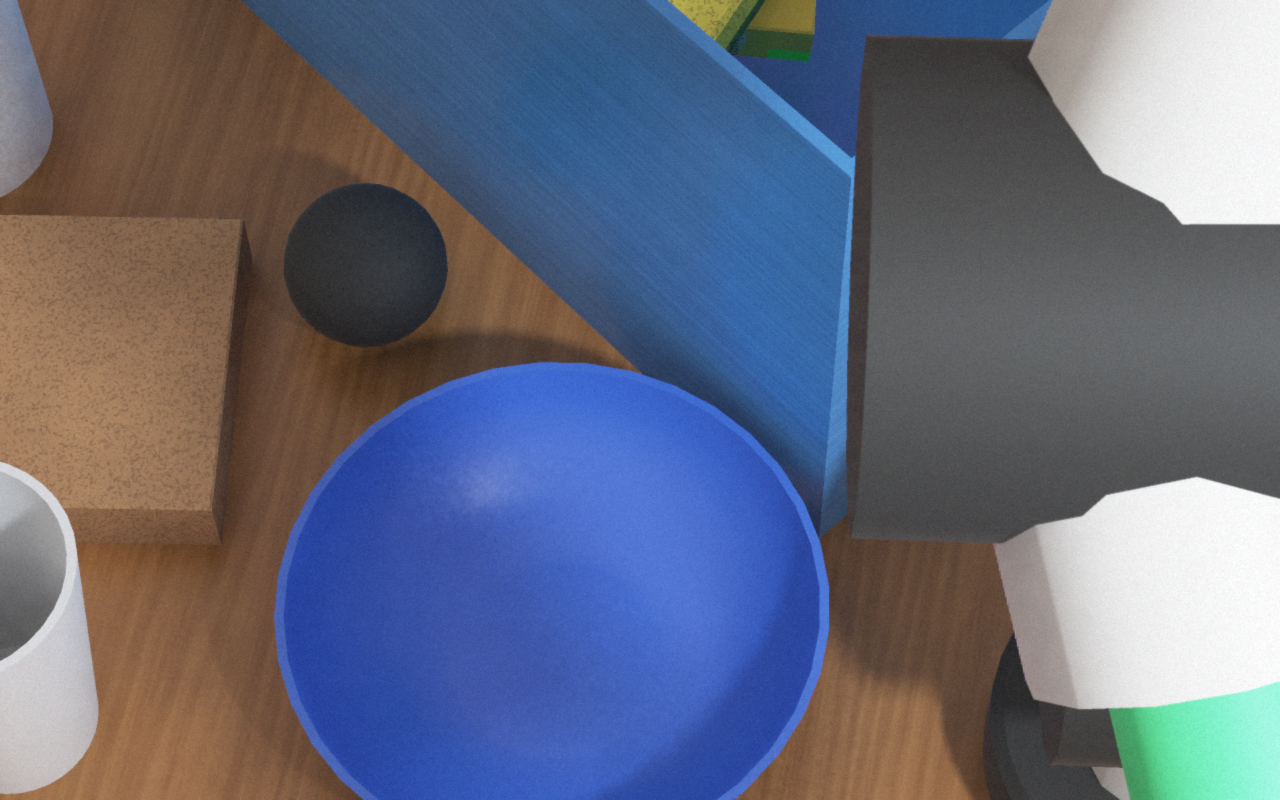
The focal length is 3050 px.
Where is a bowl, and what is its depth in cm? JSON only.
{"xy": [552, 596], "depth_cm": 102.1}
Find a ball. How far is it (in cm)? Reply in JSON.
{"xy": [365, 265], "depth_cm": 102.9}
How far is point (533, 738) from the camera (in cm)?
99.6
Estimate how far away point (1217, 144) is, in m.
0.524
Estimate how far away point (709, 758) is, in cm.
98.0
